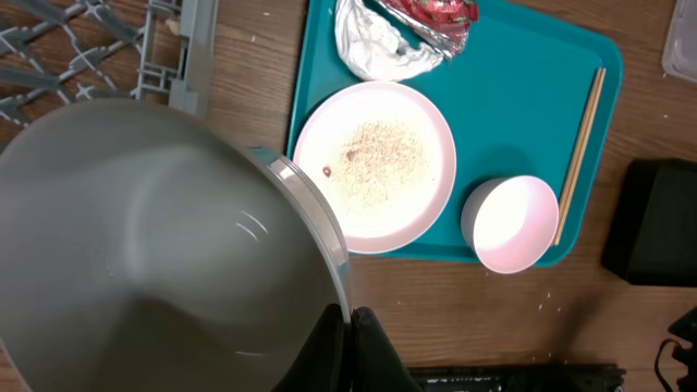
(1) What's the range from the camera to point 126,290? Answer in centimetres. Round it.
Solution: 14 centimetres.
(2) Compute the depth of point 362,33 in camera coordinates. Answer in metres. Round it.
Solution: 0.35 metres.
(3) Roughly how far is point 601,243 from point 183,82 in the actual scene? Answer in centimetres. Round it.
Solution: 59 centimetres.
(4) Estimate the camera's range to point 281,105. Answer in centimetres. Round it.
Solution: 36 centimetres.
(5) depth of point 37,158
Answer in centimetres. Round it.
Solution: 10 centimetres.
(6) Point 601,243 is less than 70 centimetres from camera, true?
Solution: Yes.
